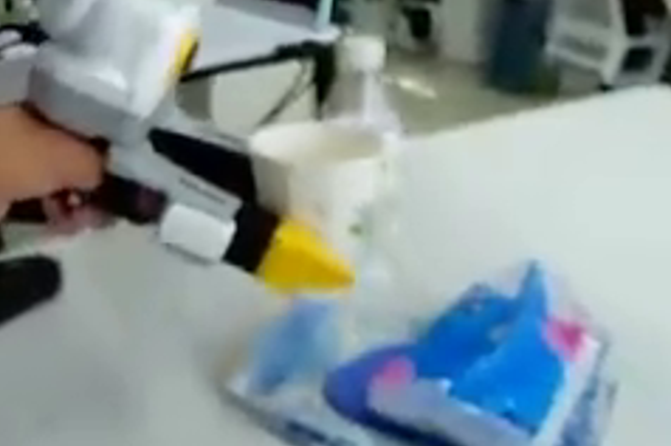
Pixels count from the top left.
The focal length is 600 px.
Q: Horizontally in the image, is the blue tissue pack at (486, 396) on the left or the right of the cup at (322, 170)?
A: Right.
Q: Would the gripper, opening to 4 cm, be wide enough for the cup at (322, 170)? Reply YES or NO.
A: NO.
